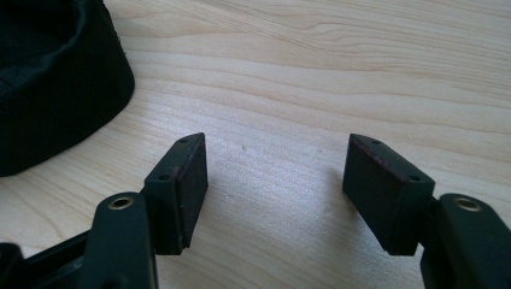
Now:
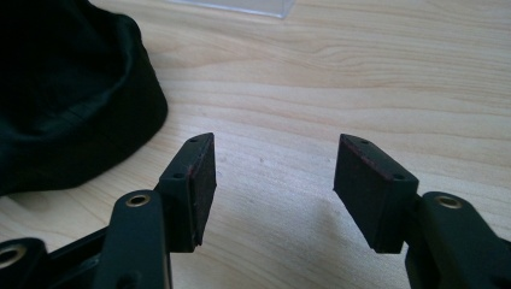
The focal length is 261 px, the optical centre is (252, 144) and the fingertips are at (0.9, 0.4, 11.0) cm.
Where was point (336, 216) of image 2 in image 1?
[329, 214]
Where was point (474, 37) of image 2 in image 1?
[475, 23]
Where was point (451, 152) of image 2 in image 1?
[453, 145]
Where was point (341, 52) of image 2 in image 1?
[336, 30]
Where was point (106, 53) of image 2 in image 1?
[55, 9]
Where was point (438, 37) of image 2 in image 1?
[438, 21]
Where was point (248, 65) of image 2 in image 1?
[232, 39]
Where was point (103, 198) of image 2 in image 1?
[48, 189]
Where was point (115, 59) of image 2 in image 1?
[68, 19]
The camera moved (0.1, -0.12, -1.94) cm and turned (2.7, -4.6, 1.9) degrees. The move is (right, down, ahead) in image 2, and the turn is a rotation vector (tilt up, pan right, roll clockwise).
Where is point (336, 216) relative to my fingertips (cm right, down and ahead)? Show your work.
In image 1: (329, 214)
Lens distortion: small
With the camera's turn undone = (329, 214) rotated by (-2.7, 4.6, -1.9) degrees = (356, 226)
Disparity in x = 356 - 336 = 20 px
Pixels from centre = 356 - 252 = 104 px
Depth = (focal length * move right - pixels from centre * move ahead) / disparity = (261 * 0.1 - 104 * (-1.94)) / 20 = (26.1 - (-201.76)) / 20 = 227.86 / 20 = 11.4 cm
Right of the camera = (x - centre x) * depth / focal length = (336 - 252) * 11.4 / 261 = 3.7 cm
Down from the camera = (y - centre y) * depth / focal length = (216 - 144) * 11.4 / 261 = 3.1 cm
From the fingertips = (right, down, depth) - fingertips = (3.7, 3.1, 11.4) - (0.9, 0.4, 11.0) = (2.8, 2.7, 0.4) cm
Between the fingers? no
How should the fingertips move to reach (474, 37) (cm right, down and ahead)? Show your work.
In image 1: (475, 23)
Lens distortion: small
With the camera's turn undone = (475, 23) rotated by (-2.7, 4.6, -1.9) degrees = (504, 21)
Disparity in x = 504 - 474 = 30 px
Pixels from centre = 504 - 252 = 252 px
Depth = (focal length * move right - pixels from centre * move ahead) / disparity = (261 * 0.1 - 252 * (-1.94)) / 30 = (26.1 - (-488.88)) / 30 = 514.98 / 30 = 17.2 cm
Right of the camera ≈ 14.8 cm
Down from the camera ≈ -7.1 cm
From the fingertips = (right, down, depth) - fingertips = (14.8, -7.1, 17.2) - (0.9, 0.4, 11.0) = (13.9, -7.5, 6.2) cm
Between the fingers? no
